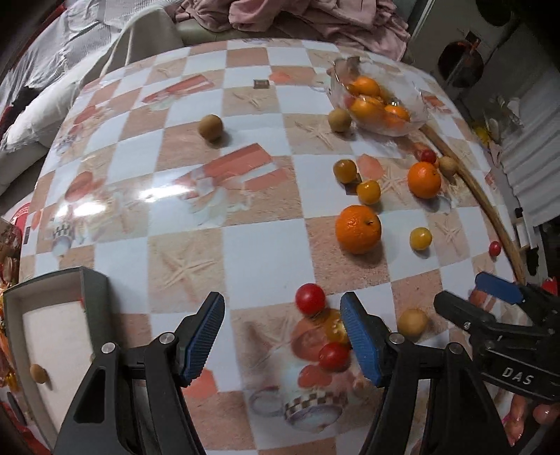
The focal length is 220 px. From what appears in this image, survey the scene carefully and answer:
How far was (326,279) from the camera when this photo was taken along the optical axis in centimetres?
16.1

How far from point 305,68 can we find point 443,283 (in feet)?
1.10

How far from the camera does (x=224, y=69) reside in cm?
23.3

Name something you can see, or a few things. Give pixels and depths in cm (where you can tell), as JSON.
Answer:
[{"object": "glass bowl", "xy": [417, 105]}, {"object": "red tomato", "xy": [310, 298], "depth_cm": 13.8}, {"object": "grey box", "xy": [53, 326]}, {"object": "checkered table", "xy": [266, 259], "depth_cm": 16.1}]

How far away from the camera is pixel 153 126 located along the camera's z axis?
191mm

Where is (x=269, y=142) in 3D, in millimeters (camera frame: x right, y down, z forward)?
(-12, -93, 193)

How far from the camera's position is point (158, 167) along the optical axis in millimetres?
175

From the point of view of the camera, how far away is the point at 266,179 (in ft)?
0.59

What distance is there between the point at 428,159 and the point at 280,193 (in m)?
0.19

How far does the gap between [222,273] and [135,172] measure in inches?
5.46

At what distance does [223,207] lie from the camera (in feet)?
0.56

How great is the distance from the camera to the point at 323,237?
0.17 meters

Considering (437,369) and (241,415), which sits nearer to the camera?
(437,369)

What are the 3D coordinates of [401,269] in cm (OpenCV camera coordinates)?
(10.6, 2.7, 16.9)

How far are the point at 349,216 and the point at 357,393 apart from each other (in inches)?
5.62

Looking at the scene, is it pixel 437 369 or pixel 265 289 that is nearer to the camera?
pixel 437 369

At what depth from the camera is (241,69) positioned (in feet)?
0.77

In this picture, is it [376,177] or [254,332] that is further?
[376,177]
